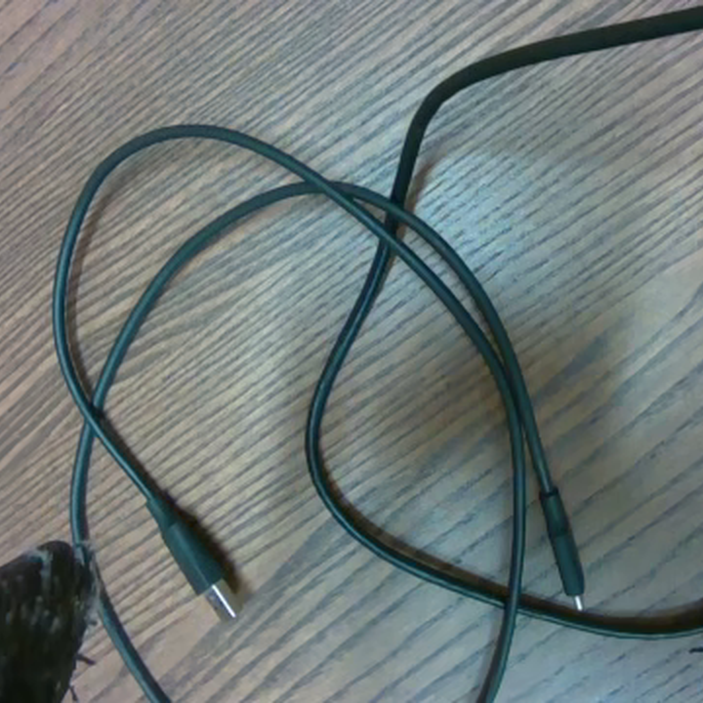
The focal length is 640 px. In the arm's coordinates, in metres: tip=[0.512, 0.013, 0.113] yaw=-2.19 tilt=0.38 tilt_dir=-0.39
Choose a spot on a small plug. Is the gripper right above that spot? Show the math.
Small plug: pixel (575, 577)
Going straight down, the gripper lands at: (444, 434)
Offset right in the image ≈ 0.042 m
Offset up in the image ≈ -0.046 m
Image right, in the arm's axes = (cos(yaw), sin(yaw)) = (cos(-2.19), sin(-2.19)) = (-0.580, -0.814)
Image up, in the arm's axes = (-sin(yaw), cos(yaw)) = (0.814, -0.580)
Move = offset right × image right + offset up × image up = 0.042 × (-0.580, -0.814) + (-0.046) × (0.814, -0.580) = (-0.062, -0.008) m
New position = tip + move = (0.512, 0.013) + (-0.062, -0.008) = (0.450, 0.005) m
Length of the move = √((-0.062)² + (-0.008)²) = 0.063 m
Lined up (within 0.02 m)? 0.063 ≥ 0.02, so no
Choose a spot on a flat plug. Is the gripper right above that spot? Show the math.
Flat plug: pixel (206, 588)
Going straight down, the gripper lands at: (444, 434)
Offset right in the image ≈ -0.081 m
Offset up in the image ≈ -0.055 m
Image right, in the arm's axes = (cos(yaw), sin(yaw)) = (cos(-2.19), sin(-2.19)) = (-0.580, -0.814)
Image up, in the arm's axes = (-sin(yaw), cos(yaw)) = (0.814, -0.580)
Move = offset right × image right + offset up × image up = -0.081 × (-0.580, -0.814) + (-0.055) × (0.814, -0.580) = (0.002, 0.098) m
New position = tip + move = (0.512, 0.013) + (0.002, 0.098) = (0.514, 0.111) m
Length of the move = √(0.002² + 0.098²) = 0.098 m
Lined up (within 0.02 m)? 0.098 ≥ 0.02, so no
